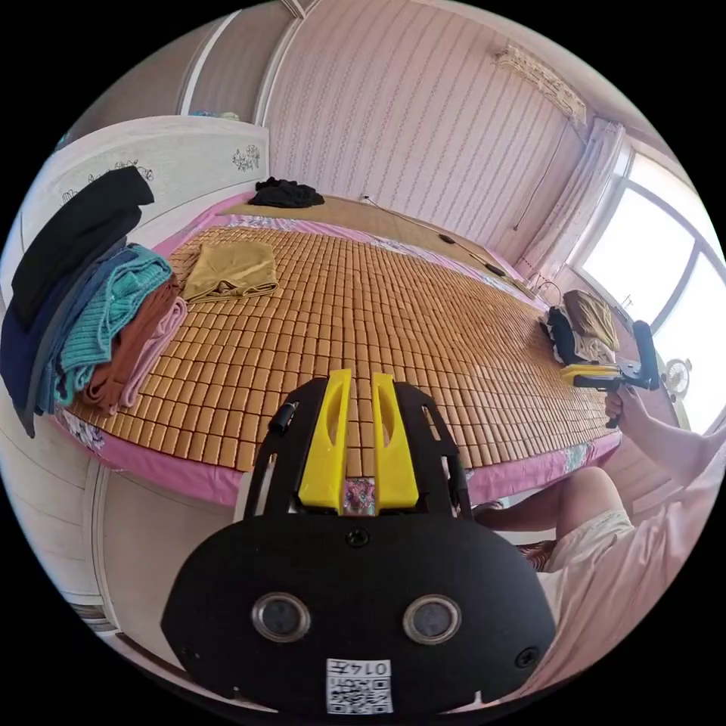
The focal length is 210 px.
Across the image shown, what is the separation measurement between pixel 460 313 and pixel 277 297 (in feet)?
1.726

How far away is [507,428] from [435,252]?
96.4 cm

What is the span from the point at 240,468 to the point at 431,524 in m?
0.262

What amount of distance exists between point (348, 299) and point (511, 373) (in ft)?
1.534

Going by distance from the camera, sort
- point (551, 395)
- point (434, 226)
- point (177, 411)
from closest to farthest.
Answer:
1. point (177, 411)
2. point (551, 395)
3. point (434, 226)

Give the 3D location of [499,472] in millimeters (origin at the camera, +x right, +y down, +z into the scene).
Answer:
(241, 183, 314)

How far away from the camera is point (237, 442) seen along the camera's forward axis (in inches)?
9.54

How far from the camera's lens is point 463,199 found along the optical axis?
1.386 m

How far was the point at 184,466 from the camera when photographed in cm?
20.4

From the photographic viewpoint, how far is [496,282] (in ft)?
3.299

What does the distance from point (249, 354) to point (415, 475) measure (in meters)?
0.337

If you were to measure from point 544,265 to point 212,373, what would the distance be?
2.484 meters

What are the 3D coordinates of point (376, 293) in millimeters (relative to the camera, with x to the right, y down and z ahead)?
(30, -204, 540)

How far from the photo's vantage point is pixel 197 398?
255 mm

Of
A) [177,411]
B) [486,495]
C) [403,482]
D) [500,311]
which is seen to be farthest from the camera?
[500,311]

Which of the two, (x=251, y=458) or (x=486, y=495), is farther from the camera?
(x=486, y=495)

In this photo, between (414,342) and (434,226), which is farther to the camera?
(434,226)

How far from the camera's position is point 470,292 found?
74.8 centimetres

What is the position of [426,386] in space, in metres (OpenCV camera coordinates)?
(0.112, 0.028, 0.384)

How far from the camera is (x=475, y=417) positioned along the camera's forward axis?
37.0 centimetres

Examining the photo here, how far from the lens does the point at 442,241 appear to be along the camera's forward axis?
3.907 ft

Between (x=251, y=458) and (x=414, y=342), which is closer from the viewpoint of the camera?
(x=251, y=458)

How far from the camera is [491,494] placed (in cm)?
30.1
